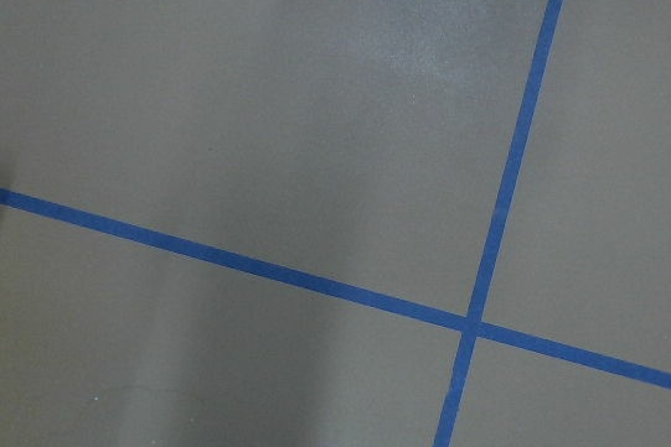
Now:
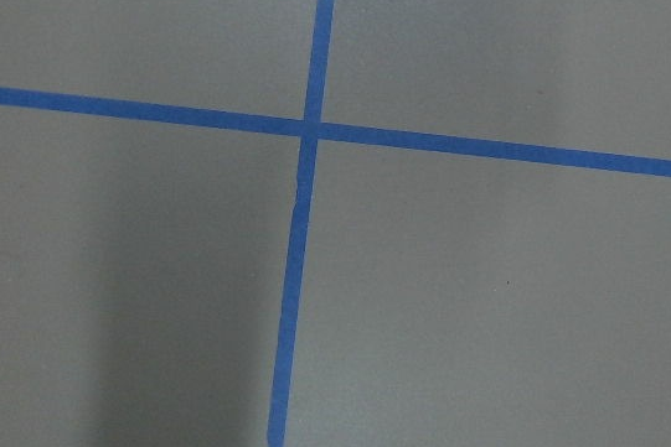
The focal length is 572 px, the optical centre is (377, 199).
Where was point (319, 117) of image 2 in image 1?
[480, 316]
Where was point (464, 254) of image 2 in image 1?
out of view
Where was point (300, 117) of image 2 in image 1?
[464, 314]
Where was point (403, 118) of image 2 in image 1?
[552, 328]
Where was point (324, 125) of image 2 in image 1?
[483, 325]
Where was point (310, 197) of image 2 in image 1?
[461, 386]
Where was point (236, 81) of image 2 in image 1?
[412, 272]
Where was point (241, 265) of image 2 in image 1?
[391, 438]
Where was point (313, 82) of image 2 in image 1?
[478, 284]
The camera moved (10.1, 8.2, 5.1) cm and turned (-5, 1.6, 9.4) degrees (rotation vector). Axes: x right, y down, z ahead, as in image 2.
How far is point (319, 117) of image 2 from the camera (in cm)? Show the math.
In image 1: (480, 316)
Lens distortion: small
Corrected for the turn = (480, 316) rotated by (5, -1.6, -9.4) degrees = (476, 248)
Parallax in x = 476 - 319 = 157 px
Pixels from centre = 476 - 377 = 99 px
Depth = (focal length · move right - pixels from centre · move ahead) / parallax = (572 · 10.1 - 99 · 5.1) / 157 = (5777.2 - 504.9) / 157 = 5272.3 / 157 = 33.6 cm
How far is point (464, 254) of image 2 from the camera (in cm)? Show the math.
In image 1: out of view, so can't triangulate
Depth ≈ 34.0 cm
